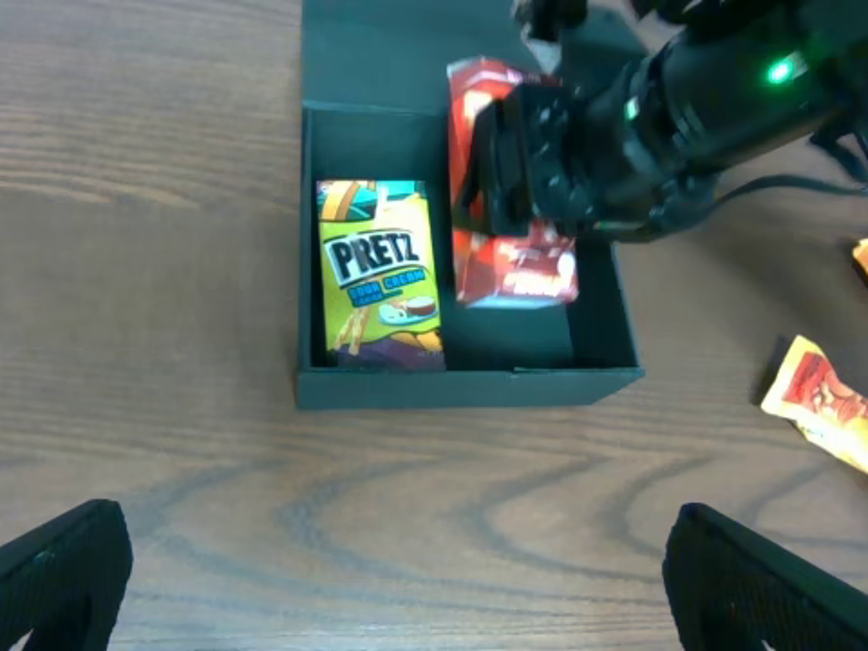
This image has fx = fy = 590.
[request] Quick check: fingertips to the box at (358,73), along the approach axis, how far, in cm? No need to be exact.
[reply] 39 cm forward.
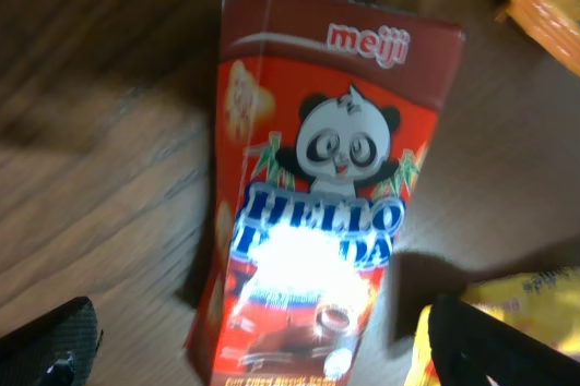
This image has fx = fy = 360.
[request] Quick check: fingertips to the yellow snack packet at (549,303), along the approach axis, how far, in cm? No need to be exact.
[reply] 7 cm forward.
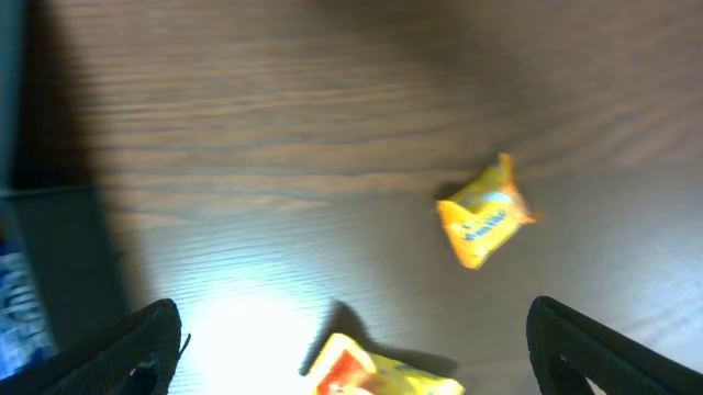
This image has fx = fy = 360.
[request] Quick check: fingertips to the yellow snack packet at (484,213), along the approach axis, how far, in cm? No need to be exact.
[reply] 17 cm forward.
